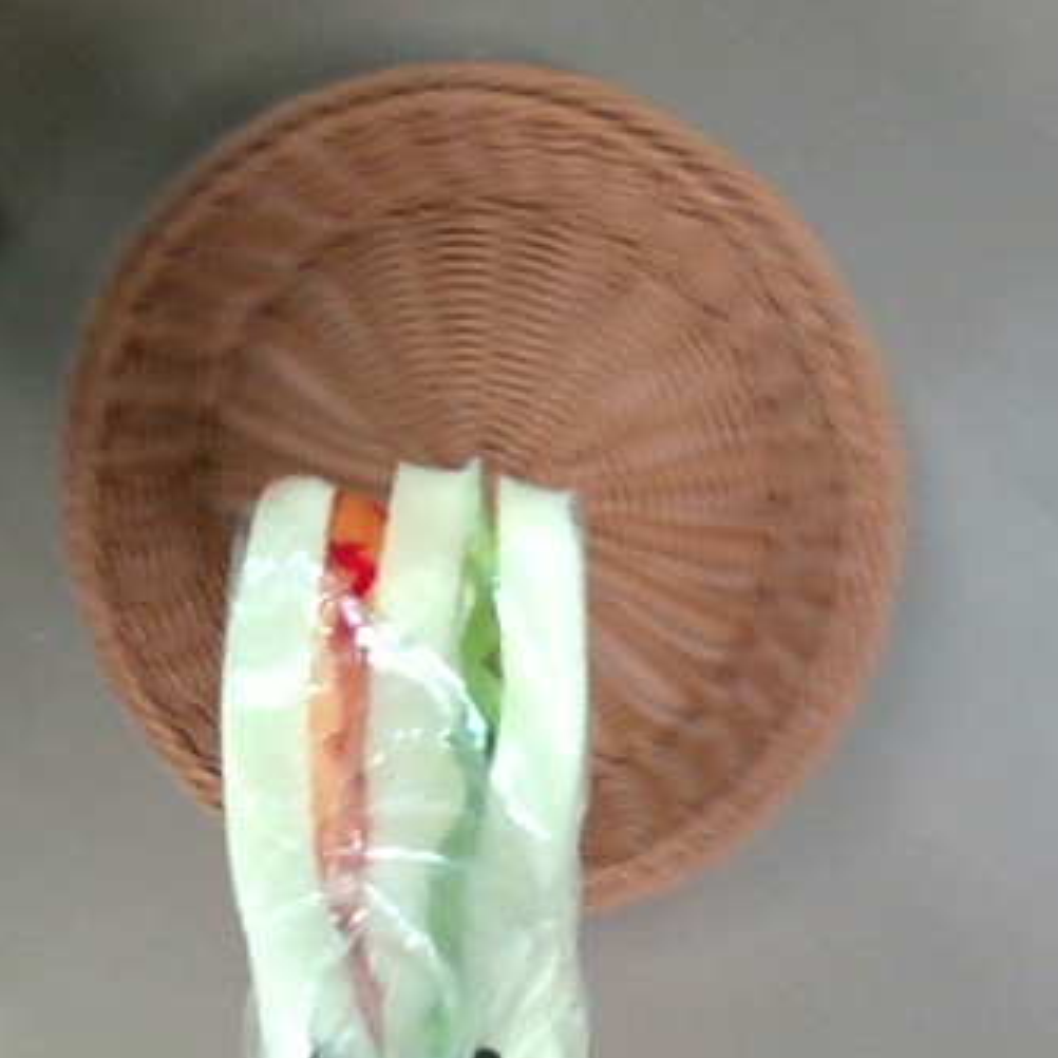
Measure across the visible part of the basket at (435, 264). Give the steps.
Real size ≈ 28.6 cm
Edges: (82, 360), (893, 573)
Apparent size = √((893 − 82)² + (573 − 360)²) = 839 px
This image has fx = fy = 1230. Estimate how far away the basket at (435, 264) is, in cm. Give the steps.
Distance = focal length × real size / apparent size = 1230 × 28.6 / 839 = 41.9 cm
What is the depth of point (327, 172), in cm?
40.7
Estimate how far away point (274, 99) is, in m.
0.44
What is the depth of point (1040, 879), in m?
0.48
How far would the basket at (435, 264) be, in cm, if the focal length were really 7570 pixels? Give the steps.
Distance = focal length × real size / apparent size = 7570 × 28.6 / 839 = 258.0 cm
